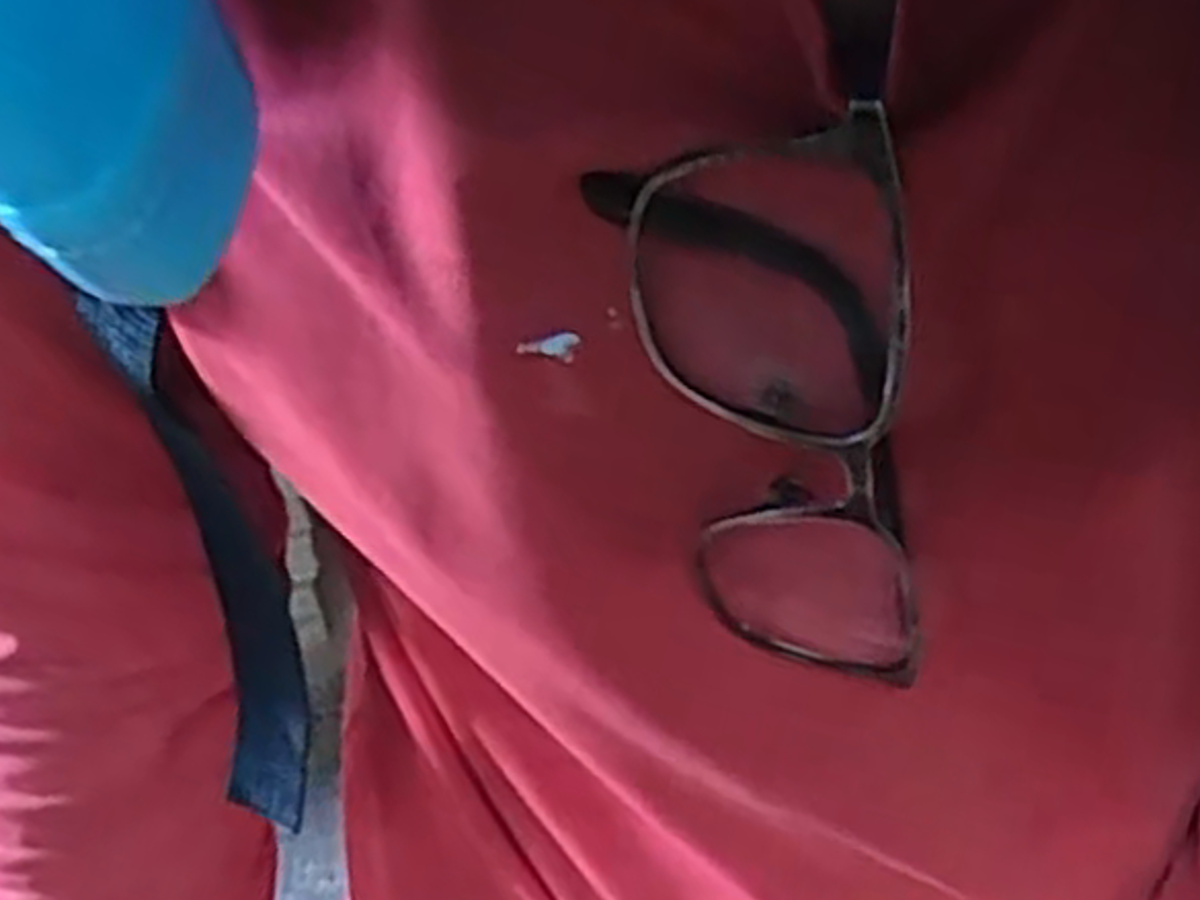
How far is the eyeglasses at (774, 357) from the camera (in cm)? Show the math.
Edge pixels: (745, 142), (893, 686)
True size ~ 9.6 cm
Size in pixels = sqrt((893 - 745)**2 + (686 - 142)**2) = 564 px
Focal length ~ 1430 px
Depth = focal length * true size / size in pixels = 1430 * 9.6 / 564 = 24.3 cm
